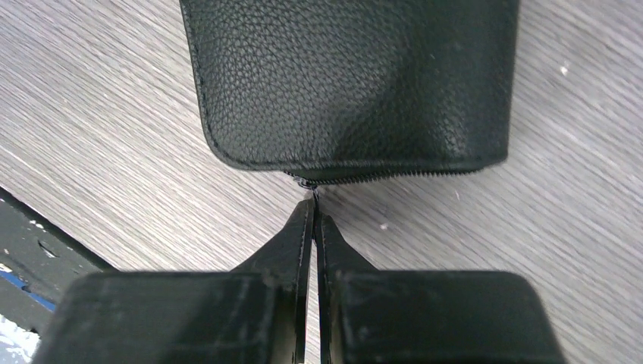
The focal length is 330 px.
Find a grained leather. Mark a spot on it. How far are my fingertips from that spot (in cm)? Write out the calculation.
Where the fingertips would meet: at (316, 220), depth ≈ 14.9 cm
Grained leather: at (349, 86), depth ≈ 10.7 cm
Forward = object depth - fingertip depth = 10.7 - 14.9 = -4.2 cm
Right of the fingertips ≈ 1.1 cm
Down from the fingertips ≈ -4.8 cm
Total distance = sqrt(forward^2 + right^2 + down^2) = sqrt((-4.2)^2 + 1.1^2 + (-4.8)^2) = 6.5 cm
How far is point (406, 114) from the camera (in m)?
0.104
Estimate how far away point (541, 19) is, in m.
0.106
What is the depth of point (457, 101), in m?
0.101
